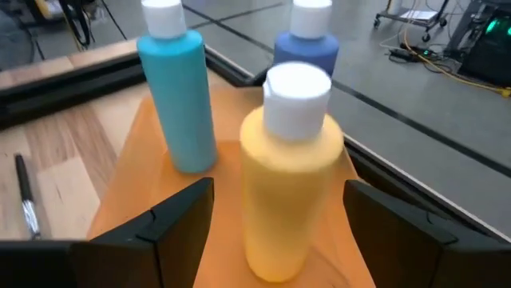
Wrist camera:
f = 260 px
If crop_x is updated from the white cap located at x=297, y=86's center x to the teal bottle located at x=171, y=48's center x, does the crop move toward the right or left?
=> left
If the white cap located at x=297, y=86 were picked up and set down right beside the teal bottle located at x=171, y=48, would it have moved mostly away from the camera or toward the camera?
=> away from the camera
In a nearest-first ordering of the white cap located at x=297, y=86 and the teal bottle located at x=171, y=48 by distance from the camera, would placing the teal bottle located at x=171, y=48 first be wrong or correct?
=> wrong
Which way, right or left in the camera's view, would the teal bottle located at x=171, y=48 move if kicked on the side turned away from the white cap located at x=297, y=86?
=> right
